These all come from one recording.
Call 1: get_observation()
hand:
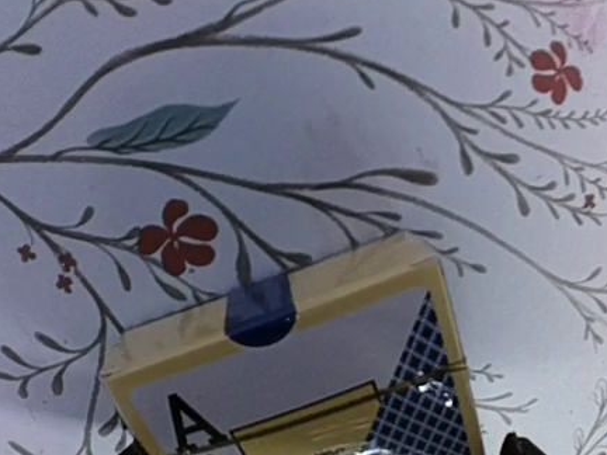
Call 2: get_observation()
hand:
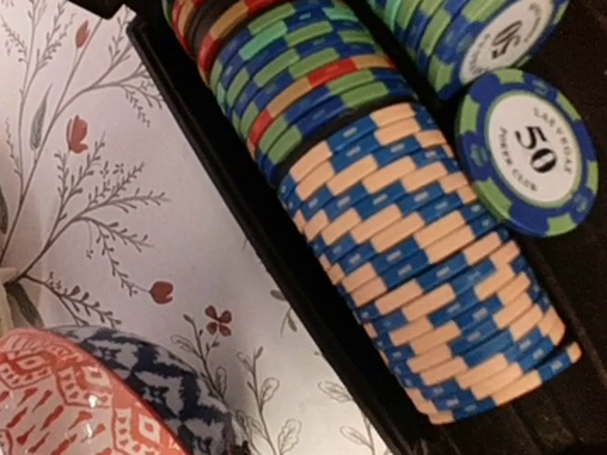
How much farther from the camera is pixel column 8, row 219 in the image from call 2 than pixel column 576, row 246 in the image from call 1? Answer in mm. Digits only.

106

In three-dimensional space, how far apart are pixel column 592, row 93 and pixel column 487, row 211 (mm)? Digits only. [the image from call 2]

42

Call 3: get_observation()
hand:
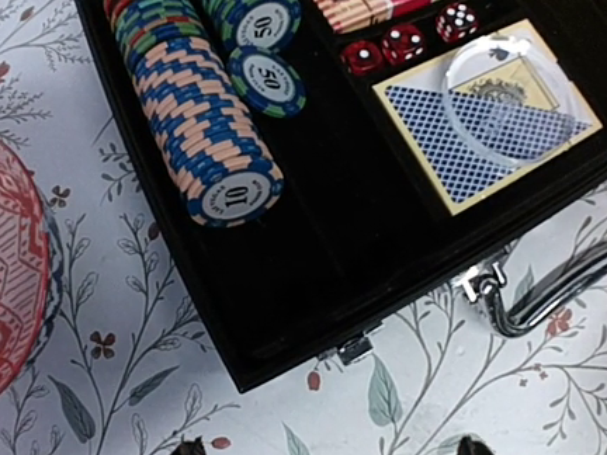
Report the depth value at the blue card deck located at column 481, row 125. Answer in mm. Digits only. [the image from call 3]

185

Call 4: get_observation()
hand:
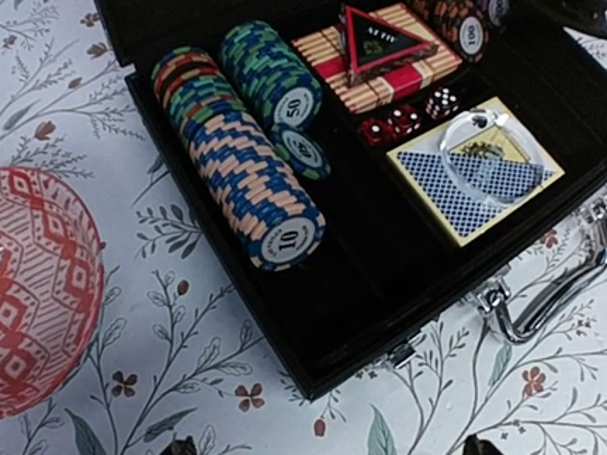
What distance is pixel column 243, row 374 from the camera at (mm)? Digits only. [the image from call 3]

167

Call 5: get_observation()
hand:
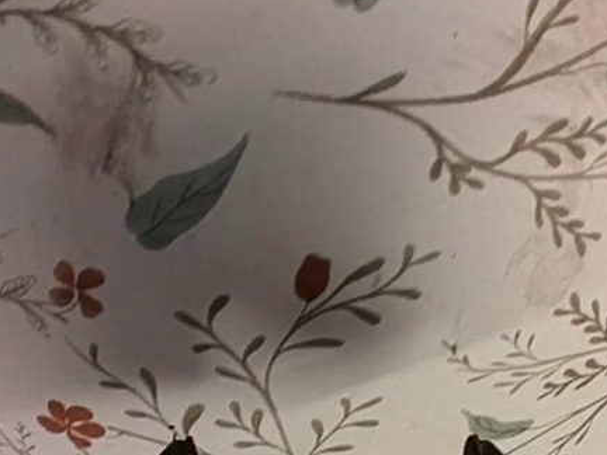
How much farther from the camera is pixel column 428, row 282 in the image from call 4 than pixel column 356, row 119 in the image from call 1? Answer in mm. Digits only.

133

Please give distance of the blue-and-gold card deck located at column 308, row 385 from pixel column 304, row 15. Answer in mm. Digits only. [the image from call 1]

70

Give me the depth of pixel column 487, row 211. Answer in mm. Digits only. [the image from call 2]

93

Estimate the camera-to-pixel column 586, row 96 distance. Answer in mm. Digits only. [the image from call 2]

97

